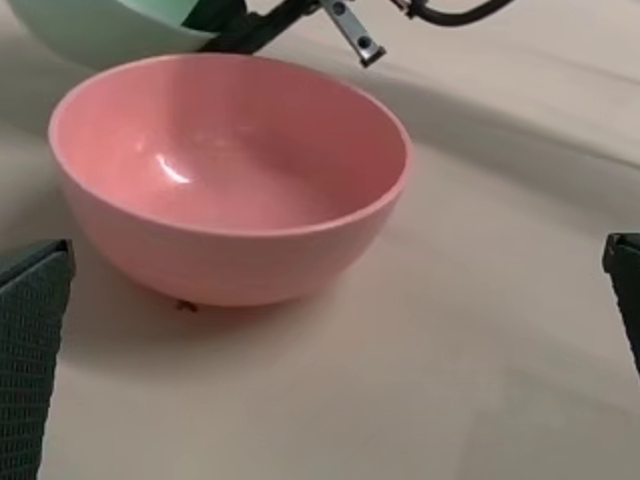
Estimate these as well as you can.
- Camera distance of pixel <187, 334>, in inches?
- I'd say 11.2 in.
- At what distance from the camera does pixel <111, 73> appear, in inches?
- 12.5 in or so.
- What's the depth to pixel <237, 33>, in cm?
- Approximately 37.1 cm.
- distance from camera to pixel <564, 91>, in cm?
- Maybe 51.4 cm.
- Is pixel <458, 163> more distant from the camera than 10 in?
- Yep.
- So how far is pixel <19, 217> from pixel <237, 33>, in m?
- Roughly 0.133 m in a straight line.
